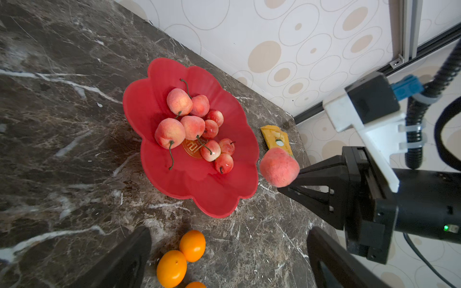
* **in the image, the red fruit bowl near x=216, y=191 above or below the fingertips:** above
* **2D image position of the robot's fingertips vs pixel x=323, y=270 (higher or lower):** higher
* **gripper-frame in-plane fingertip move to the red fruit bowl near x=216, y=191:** left by 1.8 centimetres, down by 9.6 centimetres
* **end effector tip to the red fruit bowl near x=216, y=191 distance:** 17.1 centimetres
